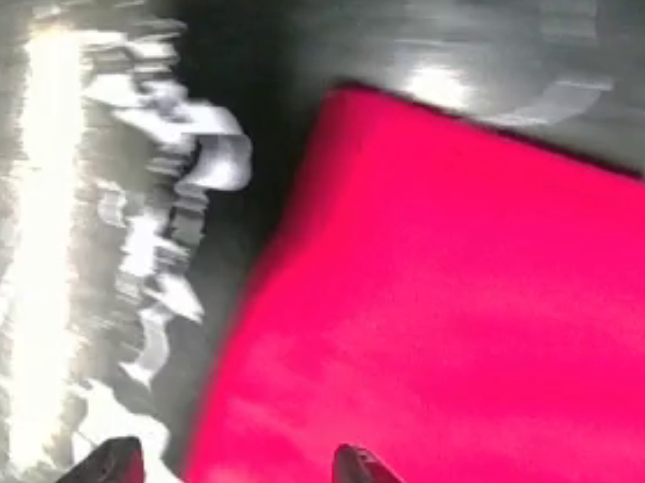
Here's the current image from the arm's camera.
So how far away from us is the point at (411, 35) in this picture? The z-distance from the camera to the point at (411, 35) is 17.1 centimeters.
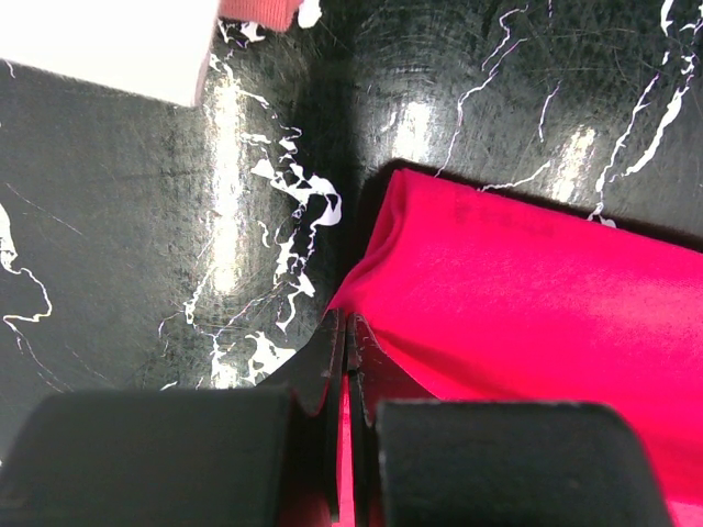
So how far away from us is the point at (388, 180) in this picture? The z-distance from the camera to the point at (388, 180) is 13.3 centimeters.
